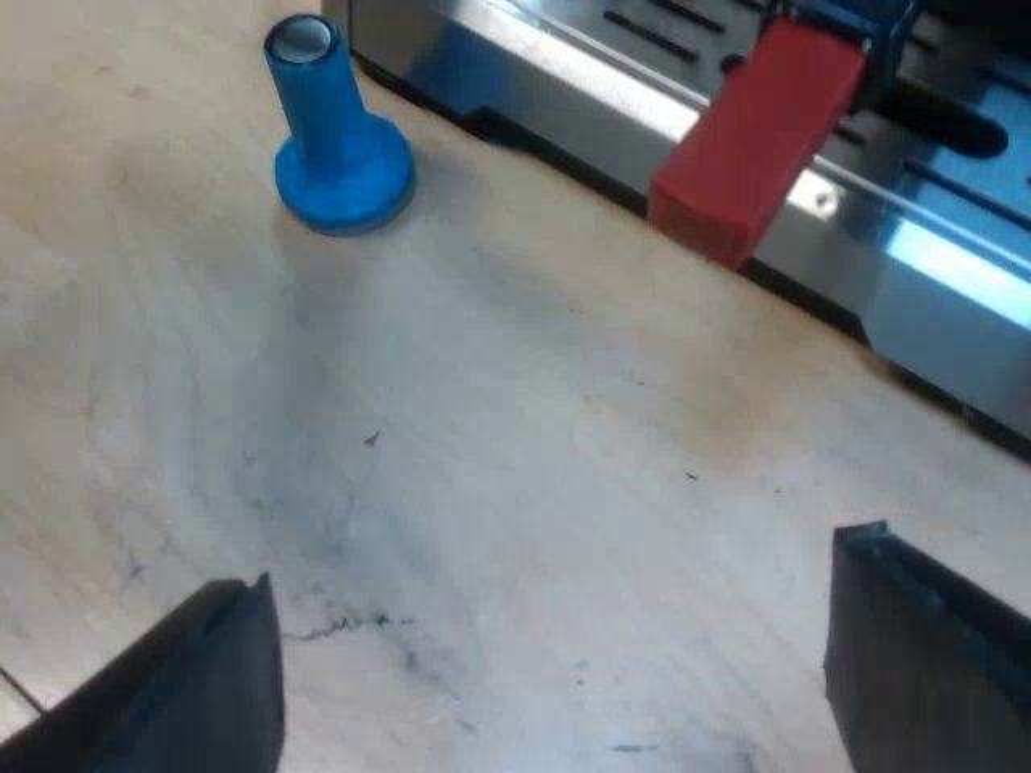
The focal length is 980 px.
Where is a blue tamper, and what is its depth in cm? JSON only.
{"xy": [345, 169], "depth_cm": 34.7}
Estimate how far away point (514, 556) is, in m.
0.304
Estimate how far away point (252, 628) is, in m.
0.108
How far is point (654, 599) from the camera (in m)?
0.296
